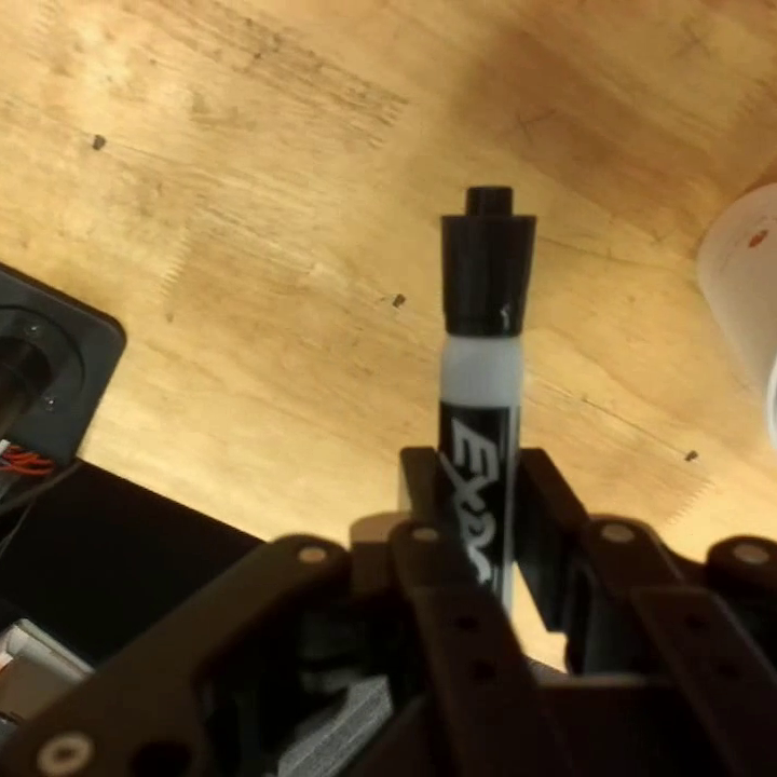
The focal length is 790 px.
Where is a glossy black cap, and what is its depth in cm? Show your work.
Position in the image: (486, 235)
Opposite edges: (488, 187), (488, 336)
Size in pixels = 336 - 187 = 149 px
Real size ≈ 3.0 cm
Depth = focal length × real size / size in pixels = 790 × 3.0 / 149 = 15.9 cm
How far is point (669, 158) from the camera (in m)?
0.31
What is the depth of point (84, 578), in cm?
109.8
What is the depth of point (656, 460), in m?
0.38
